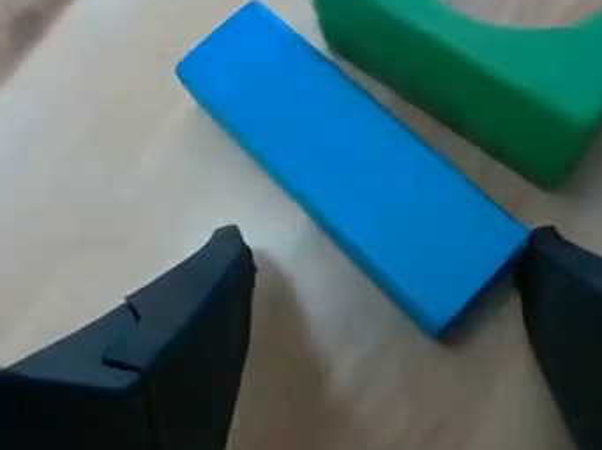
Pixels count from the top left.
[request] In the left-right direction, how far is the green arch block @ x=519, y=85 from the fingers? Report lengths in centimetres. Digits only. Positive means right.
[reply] +1.9
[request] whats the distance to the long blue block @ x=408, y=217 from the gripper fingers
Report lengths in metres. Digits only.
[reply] 0.017
